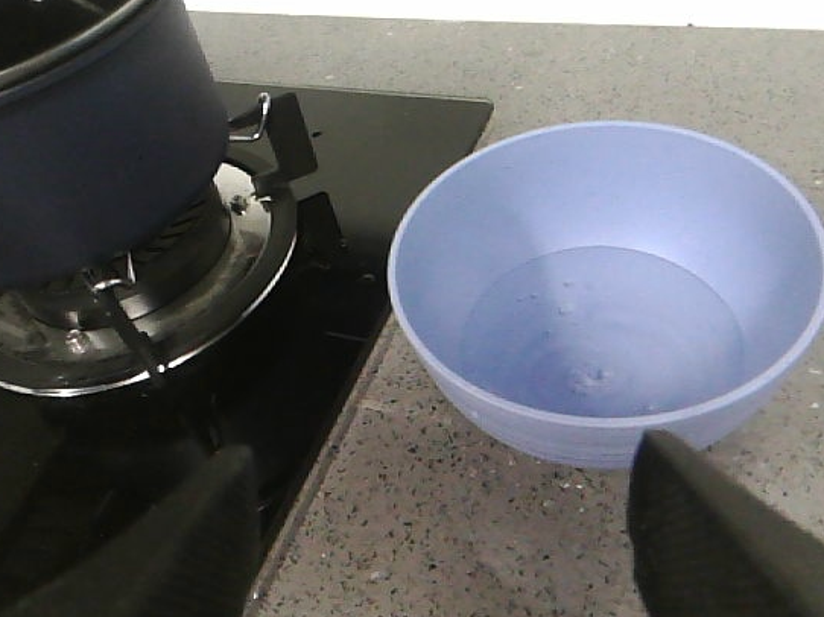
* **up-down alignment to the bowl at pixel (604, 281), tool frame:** down: 0.04 m
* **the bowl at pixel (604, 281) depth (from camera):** 0.32 m
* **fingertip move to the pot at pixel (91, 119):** left: 0.12 m, up: 0.03 m and forward: 0.17 m
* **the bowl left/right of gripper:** right
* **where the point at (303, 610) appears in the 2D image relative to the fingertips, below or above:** below
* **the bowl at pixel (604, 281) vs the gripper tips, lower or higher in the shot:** higher
